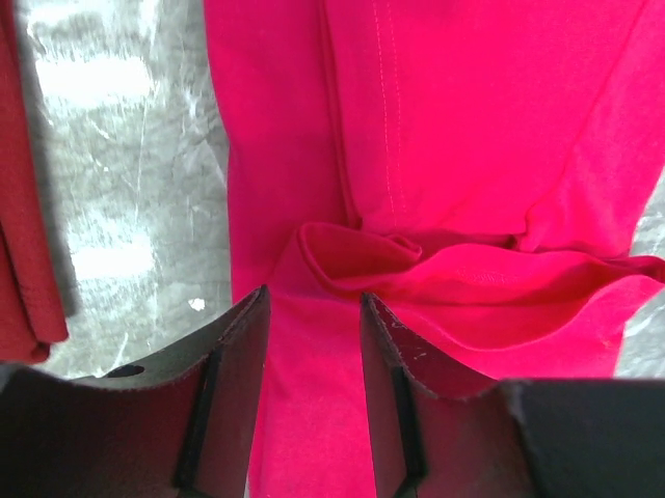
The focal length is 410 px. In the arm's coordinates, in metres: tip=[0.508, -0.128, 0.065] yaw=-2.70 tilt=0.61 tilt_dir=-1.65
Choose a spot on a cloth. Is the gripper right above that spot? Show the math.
Cloth: pixel (453, 160)
Where the gripper would land: (294, 267)
Gap right in the picture ≈ 0.077 m
Gap up in the picture ≈ 0.043 m
Picture right, in the arm's axes = (cos(yaw), sin(yaw)) = (cos(-2.70), sin(-2.70)) = (-0.904, -0.427)
Picture up, in the arm's axes = (-sin(yaw), cos(yaw)) = (0.427, -0.904)
Move = gap right × picture right + gap up × picture up = 0.077 × (-0.904, -0.427) + 0.043 × (0.427, -0.904) = (-0.051, -0.072) m
Target = tip + move = (0.508, -0.128) + (-0.051, -0.072) = (0.457, -0.200) m
Distance to move = √((-0.051)² + (-0.072)²) = 0.088 m
Lined up (within 0.02 m)? 0.088 ≥ 0.02, so no
